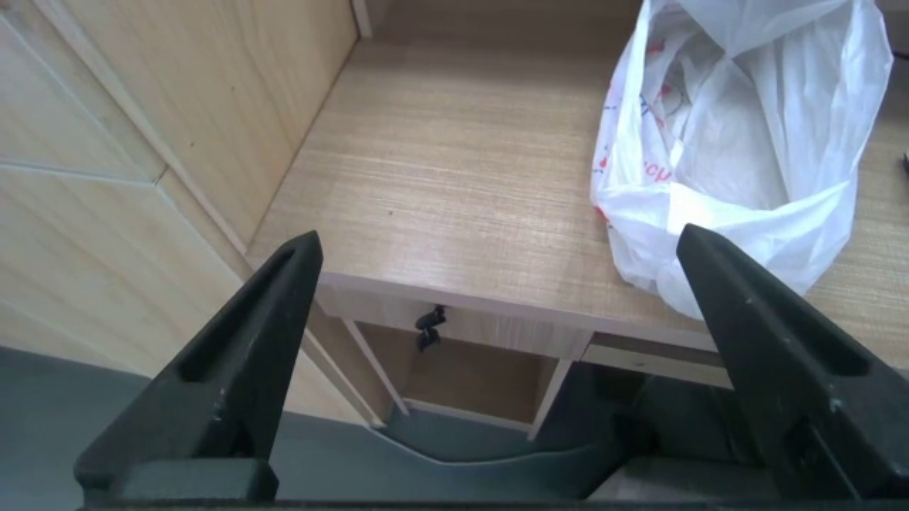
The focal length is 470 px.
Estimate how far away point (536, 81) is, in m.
0.510
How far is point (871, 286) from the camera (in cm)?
37.2
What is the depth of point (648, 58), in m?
0.463
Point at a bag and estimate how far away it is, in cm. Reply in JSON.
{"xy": [739, 156], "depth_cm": 43.4}
